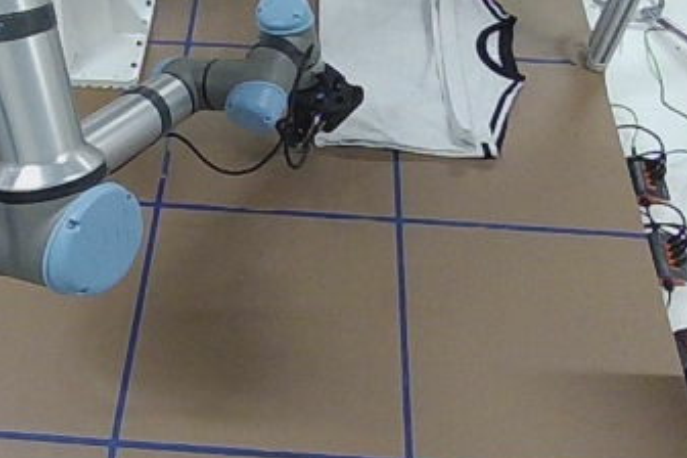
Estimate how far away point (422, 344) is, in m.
1.11
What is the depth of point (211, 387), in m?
1.07
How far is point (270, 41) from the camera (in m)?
1.04
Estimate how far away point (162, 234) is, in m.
1.22
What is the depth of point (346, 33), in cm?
148.8
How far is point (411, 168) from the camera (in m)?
1.31
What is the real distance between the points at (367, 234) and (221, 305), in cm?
26.7
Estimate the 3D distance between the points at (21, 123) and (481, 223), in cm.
80.1
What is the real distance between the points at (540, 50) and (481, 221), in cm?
45.9
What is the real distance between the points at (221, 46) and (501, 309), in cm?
73.4
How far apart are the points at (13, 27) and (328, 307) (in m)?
0.66
